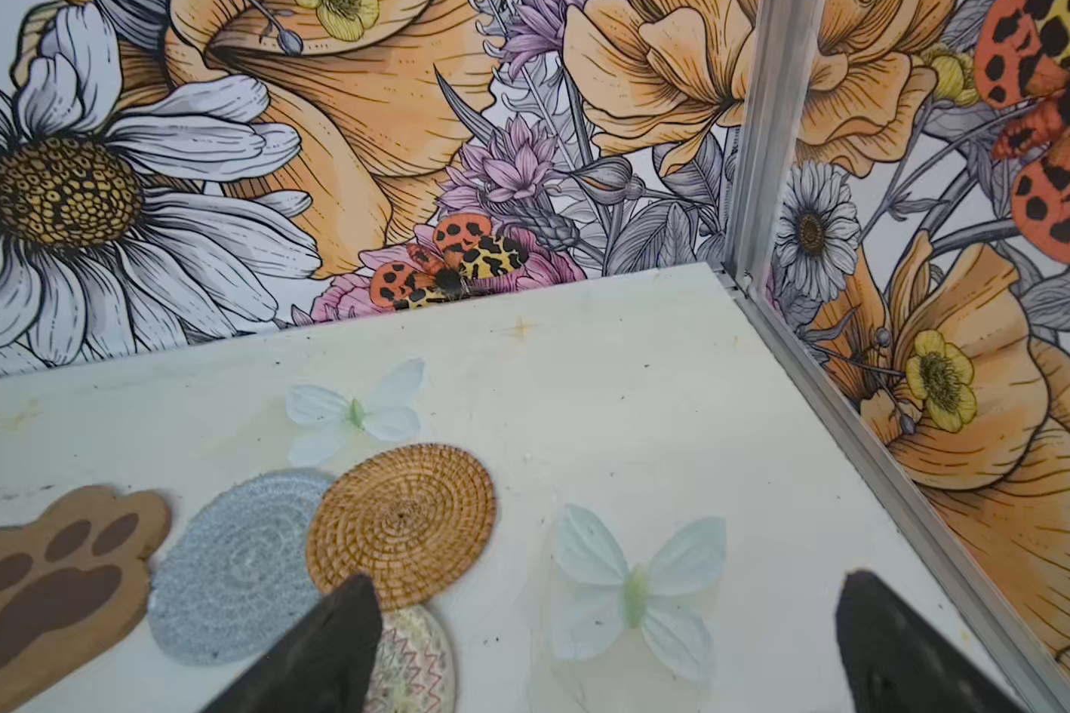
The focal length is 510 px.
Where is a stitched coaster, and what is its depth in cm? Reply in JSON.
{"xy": [233, 591], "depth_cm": 28.1}
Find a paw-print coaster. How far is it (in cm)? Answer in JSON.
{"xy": [47, 594], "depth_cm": 28.0}
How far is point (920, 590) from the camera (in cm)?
28.3
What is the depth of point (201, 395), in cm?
39.8
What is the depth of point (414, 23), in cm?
37.5
